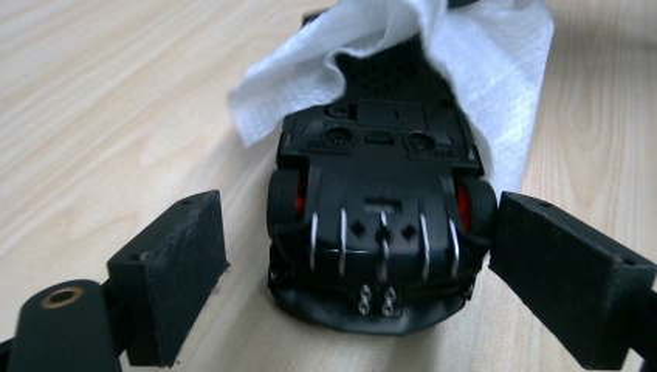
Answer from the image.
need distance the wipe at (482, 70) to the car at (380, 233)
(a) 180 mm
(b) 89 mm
b
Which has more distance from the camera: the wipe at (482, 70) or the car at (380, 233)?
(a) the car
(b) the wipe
b
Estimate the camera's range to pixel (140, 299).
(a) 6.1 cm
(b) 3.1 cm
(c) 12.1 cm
a
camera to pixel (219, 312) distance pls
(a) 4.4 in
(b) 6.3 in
a
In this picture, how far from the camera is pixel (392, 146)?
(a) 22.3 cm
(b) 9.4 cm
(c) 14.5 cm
b
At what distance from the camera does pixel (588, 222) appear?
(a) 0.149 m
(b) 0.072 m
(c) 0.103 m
a
